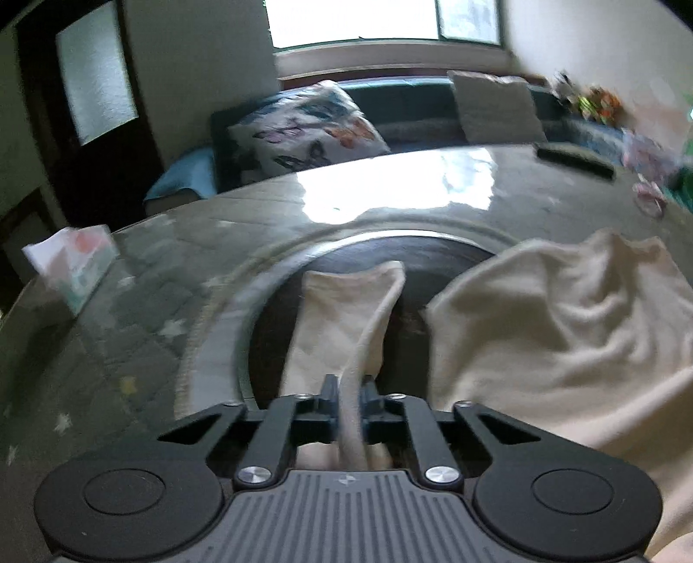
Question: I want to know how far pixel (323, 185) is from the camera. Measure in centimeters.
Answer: 40.7 cm or so.

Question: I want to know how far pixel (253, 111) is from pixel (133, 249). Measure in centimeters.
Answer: roughly 140.1 cm

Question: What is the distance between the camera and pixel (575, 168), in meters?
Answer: 0.423 m or so.

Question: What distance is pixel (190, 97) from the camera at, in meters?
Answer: Pixel (190, 97) sits about 1.353 m away.

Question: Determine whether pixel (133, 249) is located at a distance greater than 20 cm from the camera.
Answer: Yes

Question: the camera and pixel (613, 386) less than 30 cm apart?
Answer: Yes

